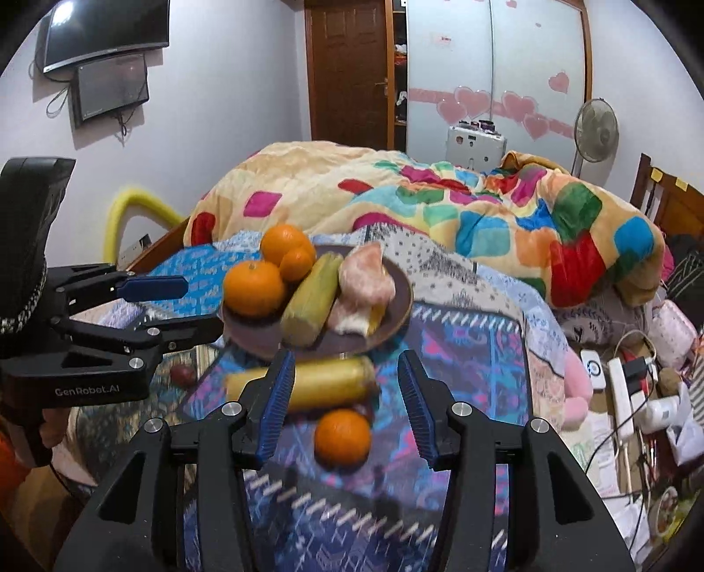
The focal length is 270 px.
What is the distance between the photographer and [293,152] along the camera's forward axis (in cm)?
75.9

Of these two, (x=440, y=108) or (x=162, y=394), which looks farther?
(x=440, y=108)

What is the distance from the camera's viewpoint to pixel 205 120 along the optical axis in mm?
1271

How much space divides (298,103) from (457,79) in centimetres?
159.3

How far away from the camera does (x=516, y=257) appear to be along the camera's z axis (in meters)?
0.43

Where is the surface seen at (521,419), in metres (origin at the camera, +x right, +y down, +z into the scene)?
(0.139, 0.100, 0.163)

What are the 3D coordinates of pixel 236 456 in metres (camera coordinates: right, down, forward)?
(-0.029, 0.045, 0.060)

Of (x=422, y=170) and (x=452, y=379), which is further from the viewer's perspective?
(x=422, y=170)

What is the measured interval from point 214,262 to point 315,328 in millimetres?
234

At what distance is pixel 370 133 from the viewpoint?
2.27m

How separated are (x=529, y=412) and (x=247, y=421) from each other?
211 millimetres

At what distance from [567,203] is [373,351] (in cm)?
60.5

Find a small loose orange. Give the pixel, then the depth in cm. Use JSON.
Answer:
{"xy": [342, 437], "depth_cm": 14.6}

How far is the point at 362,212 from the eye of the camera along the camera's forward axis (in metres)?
0.48

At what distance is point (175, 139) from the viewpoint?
1.11 meters

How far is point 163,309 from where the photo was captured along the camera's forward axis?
0.943ft

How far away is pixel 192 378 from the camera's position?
0.653ft

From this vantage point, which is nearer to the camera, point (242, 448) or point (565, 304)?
point (242, 448)
